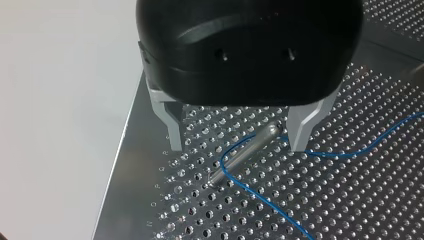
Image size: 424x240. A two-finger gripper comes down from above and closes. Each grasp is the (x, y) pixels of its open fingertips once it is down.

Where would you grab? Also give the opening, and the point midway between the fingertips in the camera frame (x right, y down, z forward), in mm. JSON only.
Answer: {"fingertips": [[252, 120], [269, 165]], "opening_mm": 39, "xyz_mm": [36, 11, 245]}

